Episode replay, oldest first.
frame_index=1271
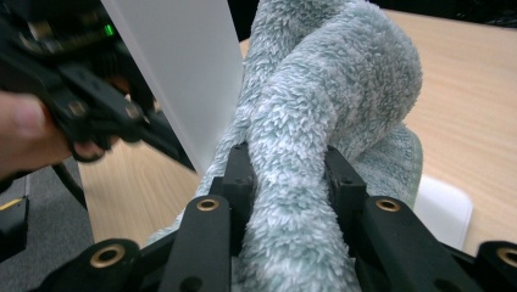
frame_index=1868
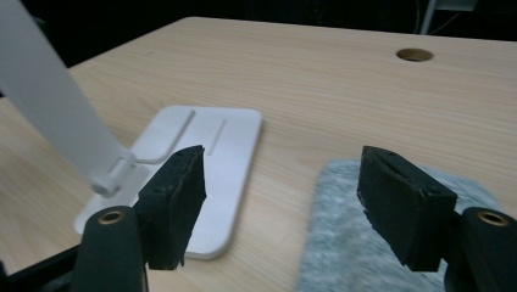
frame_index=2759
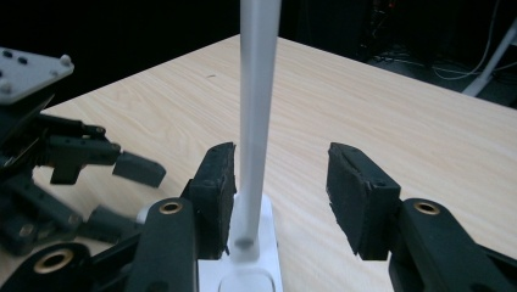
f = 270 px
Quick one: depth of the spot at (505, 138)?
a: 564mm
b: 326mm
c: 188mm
b
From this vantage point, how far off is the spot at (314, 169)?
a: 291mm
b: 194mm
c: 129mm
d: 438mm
a
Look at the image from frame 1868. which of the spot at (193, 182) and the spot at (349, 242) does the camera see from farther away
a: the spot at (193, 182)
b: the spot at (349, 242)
b
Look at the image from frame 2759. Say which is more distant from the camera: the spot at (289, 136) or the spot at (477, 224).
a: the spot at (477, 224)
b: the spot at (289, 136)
b
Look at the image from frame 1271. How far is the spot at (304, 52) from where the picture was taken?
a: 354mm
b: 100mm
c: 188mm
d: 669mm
b
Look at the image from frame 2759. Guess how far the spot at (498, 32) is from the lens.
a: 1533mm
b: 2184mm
a
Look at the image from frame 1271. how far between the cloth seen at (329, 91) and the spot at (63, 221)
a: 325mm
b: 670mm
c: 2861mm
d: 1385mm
d
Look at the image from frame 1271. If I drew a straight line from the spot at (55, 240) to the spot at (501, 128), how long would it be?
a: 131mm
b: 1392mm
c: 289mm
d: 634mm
b
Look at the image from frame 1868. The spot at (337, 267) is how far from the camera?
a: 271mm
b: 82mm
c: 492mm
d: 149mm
d
